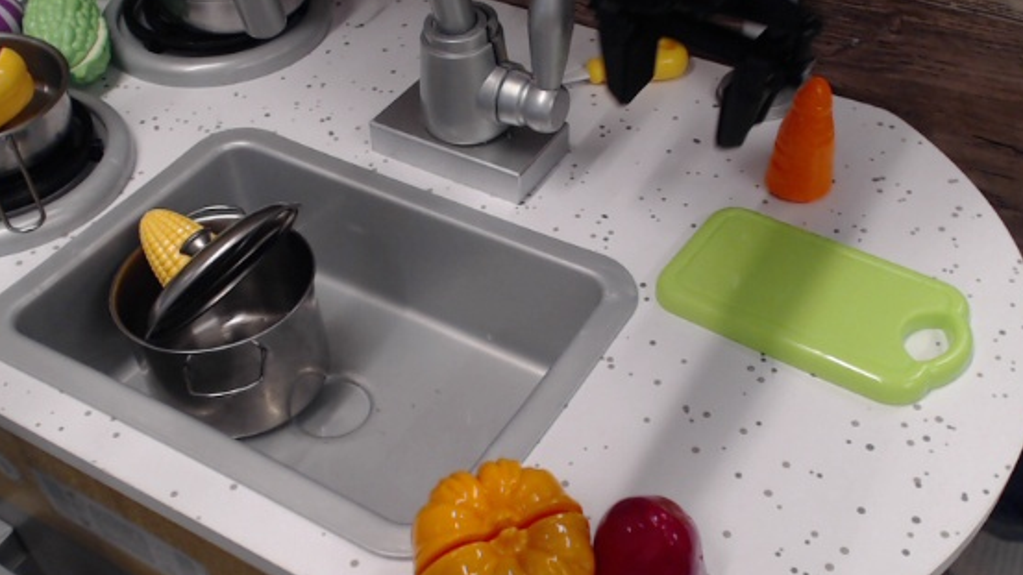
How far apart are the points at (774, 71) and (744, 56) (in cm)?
1.4
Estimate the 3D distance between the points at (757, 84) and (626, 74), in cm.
6.8
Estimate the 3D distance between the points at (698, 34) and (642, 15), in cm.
2.7
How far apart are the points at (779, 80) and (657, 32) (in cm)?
5.8
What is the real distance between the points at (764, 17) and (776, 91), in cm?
4.5
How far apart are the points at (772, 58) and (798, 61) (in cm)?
1.1
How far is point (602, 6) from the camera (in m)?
0.480
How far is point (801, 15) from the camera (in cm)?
44.5
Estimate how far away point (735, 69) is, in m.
0.457
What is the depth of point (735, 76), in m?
0.460
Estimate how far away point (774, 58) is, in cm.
45.0
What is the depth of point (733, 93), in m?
0.466
